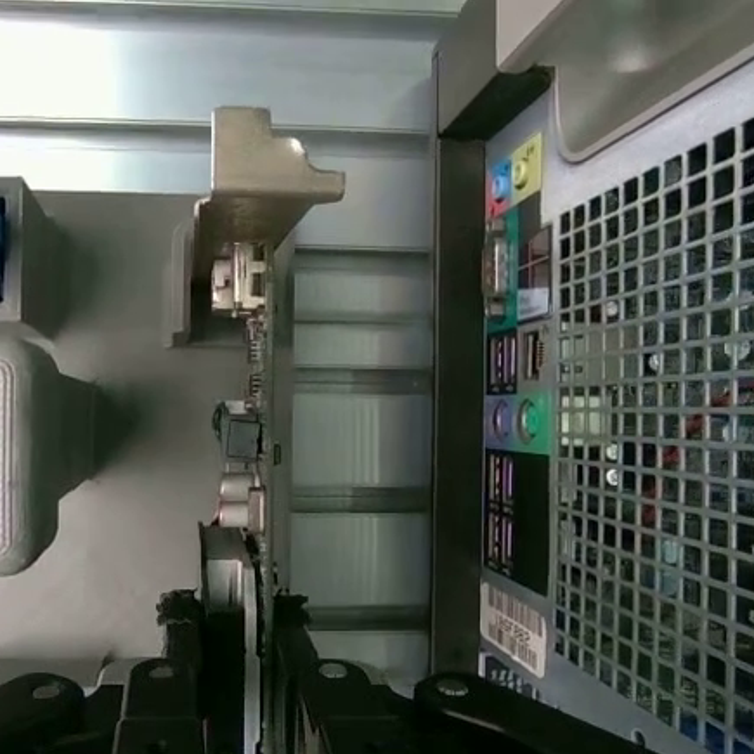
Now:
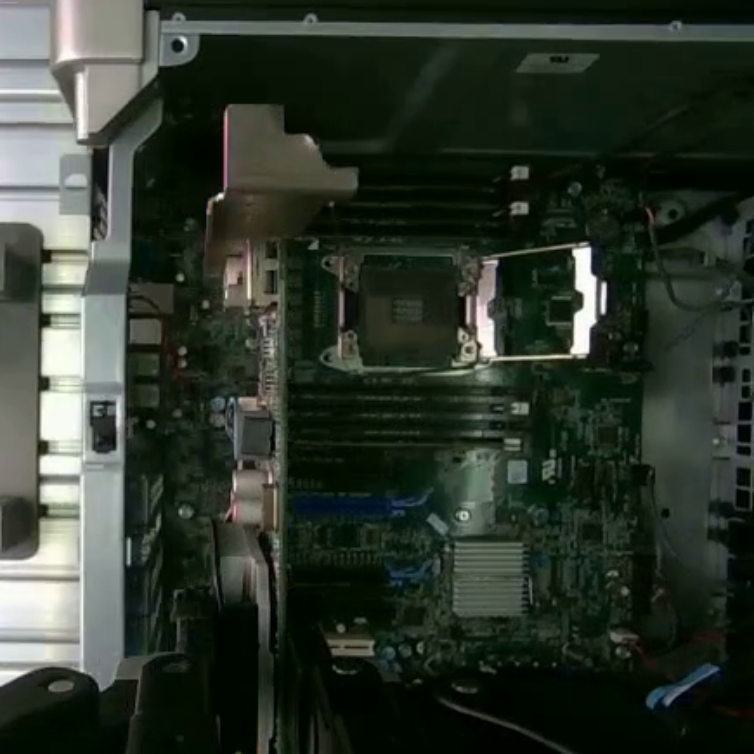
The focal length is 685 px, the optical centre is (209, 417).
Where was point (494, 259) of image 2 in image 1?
out of view
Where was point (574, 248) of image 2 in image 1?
out of view
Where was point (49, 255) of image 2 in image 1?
[303, 259]
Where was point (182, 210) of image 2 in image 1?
hidden
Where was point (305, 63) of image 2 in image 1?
out of view
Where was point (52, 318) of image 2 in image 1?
[310, 376]
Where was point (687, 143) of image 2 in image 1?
out of view
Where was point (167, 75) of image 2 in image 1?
out of view
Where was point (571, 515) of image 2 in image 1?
out of view
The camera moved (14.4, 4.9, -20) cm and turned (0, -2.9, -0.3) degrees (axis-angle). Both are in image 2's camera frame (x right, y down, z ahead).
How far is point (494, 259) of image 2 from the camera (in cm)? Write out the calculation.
In image 1: out of view, so can't triangulate
Depth by eye ~ 38.9 cm
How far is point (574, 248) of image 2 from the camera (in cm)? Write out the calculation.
In image 1: out of view, so can't triangulate
Depth by eye ~ 35.9 cm
